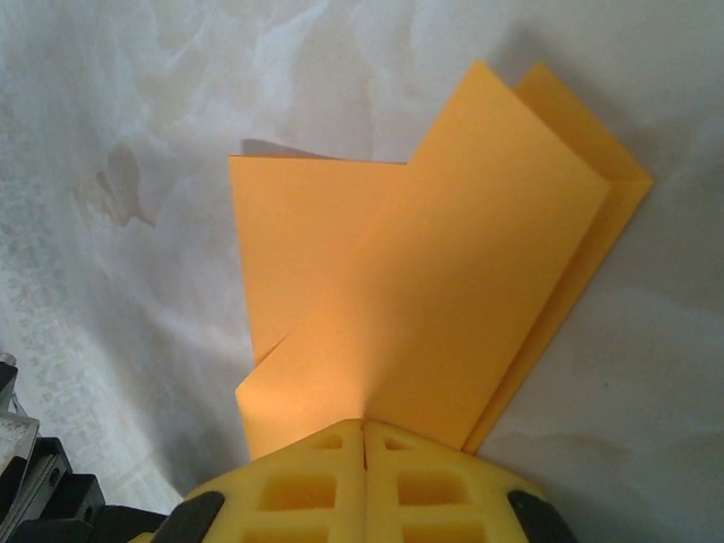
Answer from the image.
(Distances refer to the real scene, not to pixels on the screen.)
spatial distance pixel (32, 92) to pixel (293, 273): 180 millimeters
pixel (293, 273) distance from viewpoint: 95 millimeters
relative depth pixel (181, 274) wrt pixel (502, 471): 66 millimeters
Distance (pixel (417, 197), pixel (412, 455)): 43 millimeters
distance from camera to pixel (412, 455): 75 millimeters
